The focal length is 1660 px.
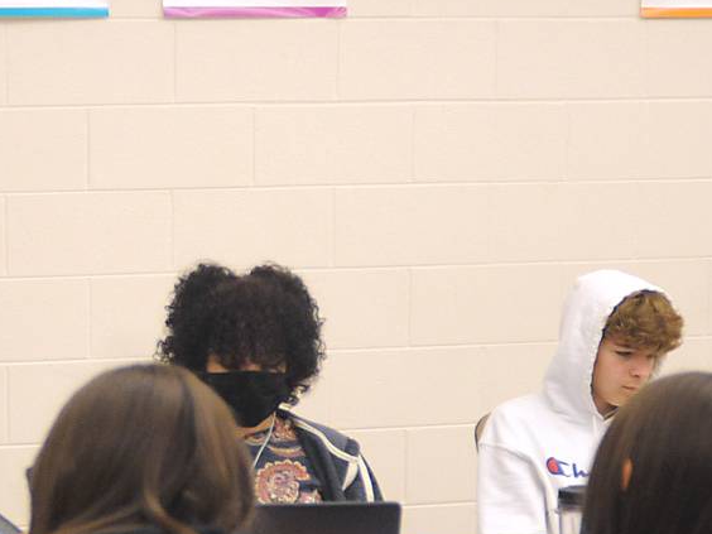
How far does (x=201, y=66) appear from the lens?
13.1ft

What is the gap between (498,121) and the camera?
427cm

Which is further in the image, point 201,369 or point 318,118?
point 318,118

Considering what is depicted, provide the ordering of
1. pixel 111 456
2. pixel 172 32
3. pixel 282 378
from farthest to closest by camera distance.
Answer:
1. pixel 172 32
2. pixel 282 378
3. pixel 111 456

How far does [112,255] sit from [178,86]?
44 centimetres

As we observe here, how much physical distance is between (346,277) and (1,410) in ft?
3.01

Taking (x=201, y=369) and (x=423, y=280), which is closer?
(x=201, y=369)

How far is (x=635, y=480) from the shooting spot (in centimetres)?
181

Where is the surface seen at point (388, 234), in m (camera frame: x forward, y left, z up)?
(4.21, -0.08, 0.08)

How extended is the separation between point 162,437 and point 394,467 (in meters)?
2.73

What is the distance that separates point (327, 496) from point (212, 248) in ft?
4.97

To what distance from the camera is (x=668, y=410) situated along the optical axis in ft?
5.92

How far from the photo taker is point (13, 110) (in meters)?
3.88

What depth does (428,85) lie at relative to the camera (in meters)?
4.20

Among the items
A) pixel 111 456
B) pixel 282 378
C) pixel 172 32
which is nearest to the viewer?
pixel 111 456

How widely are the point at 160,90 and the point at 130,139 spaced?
0.45ft

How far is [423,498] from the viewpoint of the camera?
4.31m

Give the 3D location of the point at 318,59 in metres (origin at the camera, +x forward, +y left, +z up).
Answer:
(4.10, 0.09, 0.50)

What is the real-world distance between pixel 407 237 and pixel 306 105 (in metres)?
0.43

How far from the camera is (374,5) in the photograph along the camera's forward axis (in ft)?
13.5

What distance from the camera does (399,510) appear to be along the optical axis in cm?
223

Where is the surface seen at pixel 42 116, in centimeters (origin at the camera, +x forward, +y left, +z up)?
(391, 74, 36)
